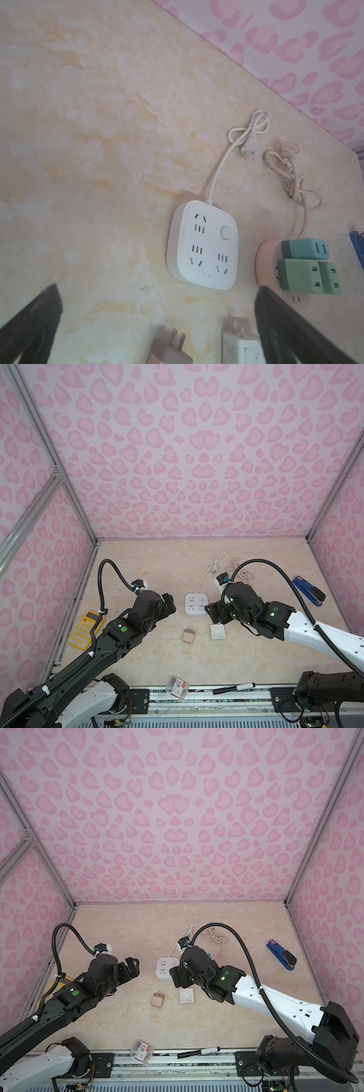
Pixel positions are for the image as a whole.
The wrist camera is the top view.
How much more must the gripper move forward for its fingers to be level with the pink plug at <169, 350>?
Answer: 0.056 metres.
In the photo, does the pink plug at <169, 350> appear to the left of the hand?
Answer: no
